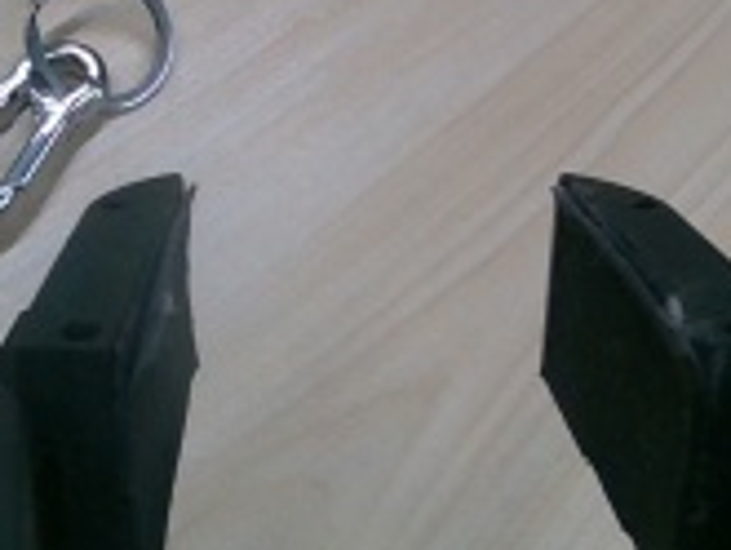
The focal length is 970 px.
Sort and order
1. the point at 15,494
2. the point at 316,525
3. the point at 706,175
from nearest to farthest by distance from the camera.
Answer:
1. the point at 15,494
2. the point at 316,525
3. the point at 706,175

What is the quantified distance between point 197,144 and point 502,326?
7.2cm

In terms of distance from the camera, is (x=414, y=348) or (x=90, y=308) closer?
(x=90, y=308)

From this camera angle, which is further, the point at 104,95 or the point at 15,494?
the point at 104,95

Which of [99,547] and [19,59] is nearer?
[99,547]

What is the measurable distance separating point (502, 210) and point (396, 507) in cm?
6.8

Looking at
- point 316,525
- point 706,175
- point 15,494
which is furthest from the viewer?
point 706,175

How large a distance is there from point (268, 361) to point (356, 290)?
0.077ft

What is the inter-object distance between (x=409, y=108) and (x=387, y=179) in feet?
0.063

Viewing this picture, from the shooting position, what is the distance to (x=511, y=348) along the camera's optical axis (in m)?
0.198

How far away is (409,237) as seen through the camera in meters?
0.199

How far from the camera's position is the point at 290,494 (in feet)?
0.569

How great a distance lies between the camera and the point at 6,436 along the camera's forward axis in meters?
0.068

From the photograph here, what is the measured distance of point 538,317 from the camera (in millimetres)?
202

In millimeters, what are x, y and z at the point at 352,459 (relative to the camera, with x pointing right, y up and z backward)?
(-3, -33, -179)

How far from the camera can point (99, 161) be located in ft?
0.600

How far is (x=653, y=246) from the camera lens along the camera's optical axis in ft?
0.294

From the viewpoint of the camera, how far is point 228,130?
0.194 meters

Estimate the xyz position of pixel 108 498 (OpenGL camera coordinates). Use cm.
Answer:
(-2.0, -1.8, -7.6)

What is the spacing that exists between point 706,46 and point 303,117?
111 millimetres

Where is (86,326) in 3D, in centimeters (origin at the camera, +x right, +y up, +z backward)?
(-2.3, -0.4, -7.6)

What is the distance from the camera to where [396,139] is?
0.207m

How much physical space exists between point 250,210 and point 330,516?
6.0cm
